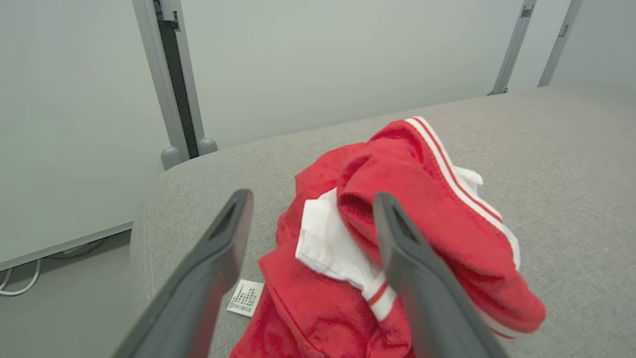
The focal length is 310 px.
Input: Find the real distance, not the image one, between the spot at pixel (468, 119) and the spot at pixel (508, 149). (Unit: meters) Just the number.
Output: 0.102
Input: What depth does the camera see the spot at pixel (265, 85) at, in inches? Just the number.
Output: 27.2
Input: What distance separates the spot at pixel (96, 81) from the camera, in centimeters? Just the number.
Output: 52.3
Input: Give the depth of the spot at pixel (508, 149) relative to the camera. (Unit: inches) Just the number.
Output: 16.1
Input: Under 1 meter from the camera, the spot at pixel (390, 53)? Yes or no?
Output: yes
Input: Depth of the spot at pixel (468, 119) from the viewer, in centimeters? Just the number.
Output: 49.3
